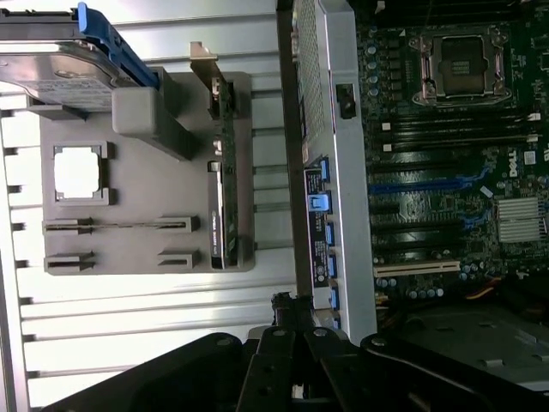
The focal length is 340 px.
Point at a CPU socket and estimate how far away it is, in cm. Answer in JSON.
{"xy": [461, 60], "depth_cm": 33.4}
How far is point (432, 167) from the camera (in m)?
0.330
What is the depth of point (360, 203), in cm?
19.0
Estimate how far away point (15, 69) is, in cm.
22.9
